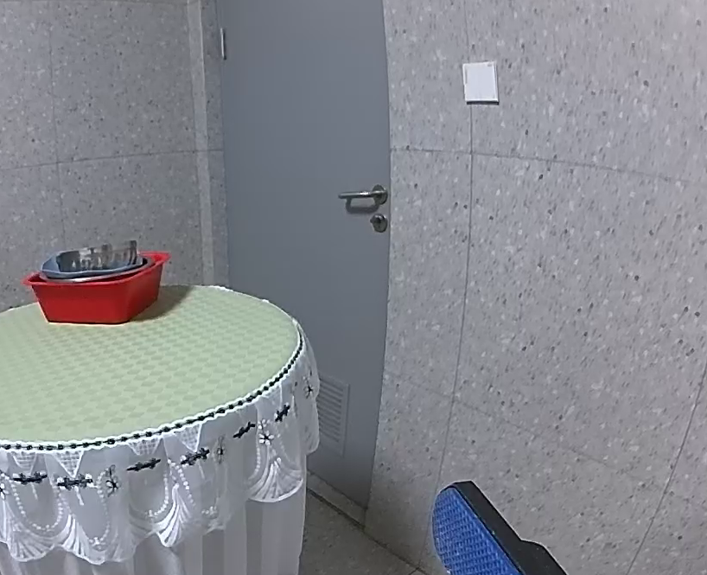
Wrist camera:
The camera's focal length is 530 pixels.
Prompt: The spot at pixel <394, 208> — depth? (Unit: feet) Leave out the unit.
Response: 4.3

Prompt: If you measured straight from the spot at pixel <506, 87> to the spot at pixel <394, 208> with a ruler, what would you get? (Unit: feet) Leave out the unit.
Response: 1.4

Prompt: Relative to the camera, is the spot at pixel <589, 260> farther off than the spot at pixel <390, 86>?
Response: no

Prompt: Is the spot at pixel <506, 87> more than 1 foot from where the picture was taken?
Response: yes

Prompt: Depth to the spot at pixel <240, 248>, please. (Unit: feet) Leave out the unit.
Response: 6.1

